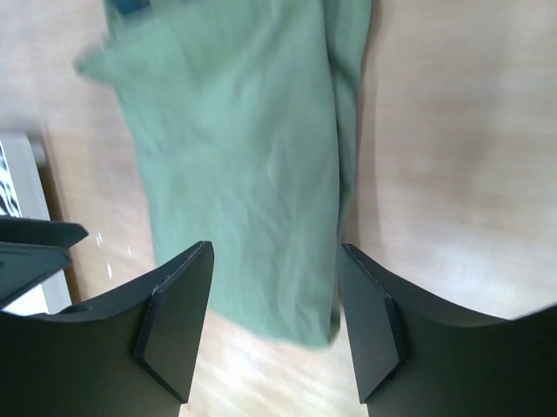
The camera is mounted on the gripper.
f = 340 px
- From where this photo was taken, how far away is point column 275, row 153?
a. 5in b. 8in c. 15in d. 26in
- b
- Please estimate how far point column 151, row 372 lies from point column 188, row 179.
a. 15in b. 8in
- b
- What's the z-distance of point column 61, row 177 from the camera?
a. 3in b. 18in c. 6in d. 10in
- b
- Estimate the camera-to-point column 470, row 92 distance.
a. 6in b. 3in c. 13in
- a
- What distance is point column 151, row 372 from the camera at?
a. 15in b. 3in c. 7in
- b
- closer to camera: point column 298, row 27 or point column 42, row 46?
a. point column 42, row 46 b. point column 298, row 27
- b
